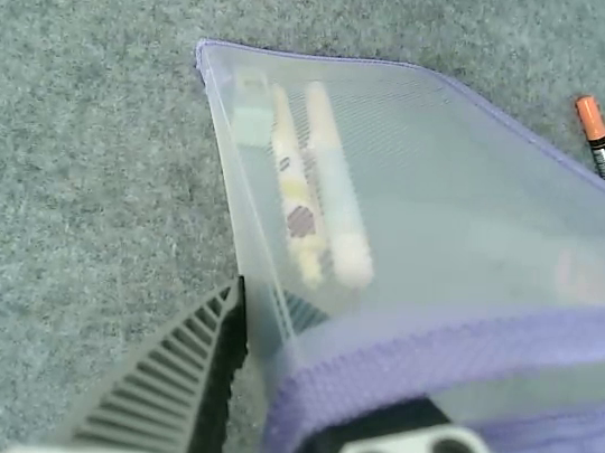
- Say the depth of the small pale block at (252, 121).
Options: 73 mm | 218 mm | 127 mm
- 218 mm
- How far off is the surface at (177, 72) from whoever took this picture?
Options: 107 mm | 250 mm | 163 mm
- 250 mm
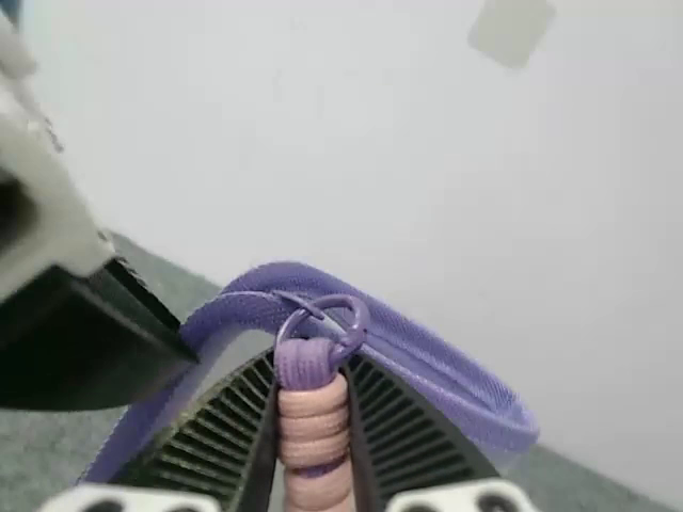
- Say the depth of the surface at (201, 253).
Options: 278 mm | 559 mm
- 559 mm
- How far off is the little corded charm at (312, 411) from whoever took this picture?
Options: 103 mm | 66 mm | 43 mm | 28 mm
- 103 mm
